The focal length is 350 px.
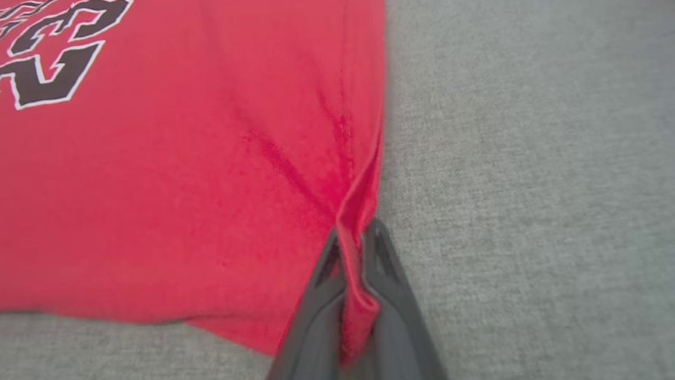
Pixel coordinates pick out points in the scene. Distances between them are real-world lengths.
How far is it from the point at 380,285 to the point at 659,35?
12.7cm

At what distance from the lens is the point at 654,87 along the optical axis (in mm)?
101

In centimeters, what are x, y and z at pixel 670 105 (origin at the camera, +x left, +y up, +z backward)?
(-9.7, 2.5, -9.7)

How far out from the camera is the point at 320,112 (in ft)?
0.401

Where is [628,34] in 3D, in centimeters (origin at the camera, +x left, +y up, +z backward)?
(-9.8, 5.3, -11.4)

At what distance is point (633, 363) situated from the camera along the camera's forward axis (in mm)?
70

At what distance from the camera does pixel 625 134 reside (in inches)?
3.77

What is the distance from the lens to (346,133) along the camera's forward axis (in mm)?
115

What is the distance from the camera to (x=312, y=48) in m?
0.140

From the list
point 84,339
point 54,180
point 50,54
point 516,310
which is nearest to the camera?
point 516,310

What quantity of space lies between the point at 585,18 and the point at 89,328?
0.193m

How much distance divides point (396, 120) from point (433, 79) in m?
0.021

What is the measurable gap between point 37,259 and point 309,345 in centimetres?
10.5

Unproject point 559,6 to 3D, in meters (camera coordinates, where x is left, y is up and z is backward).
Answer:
(-0.083, 0.069, -0.129)

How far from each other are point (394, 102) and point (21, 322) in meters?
0.141

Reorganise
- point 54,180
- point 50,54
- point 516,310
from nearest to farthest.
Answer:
point 516,310, point 54,180, point 50,54

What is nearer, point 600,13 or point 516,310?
point 516,310

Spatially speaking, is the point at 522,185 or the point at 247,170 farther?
the point at 247,170

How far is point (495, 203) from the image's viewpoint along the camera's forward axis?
0.094 m

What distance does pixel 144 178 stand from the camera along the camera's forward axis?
12.4 centimetres

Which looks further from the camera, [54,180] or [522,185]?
[54,180]

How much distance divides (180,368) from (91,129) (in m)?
0.102

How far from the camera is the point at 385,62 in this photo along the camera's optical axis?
12.9cm
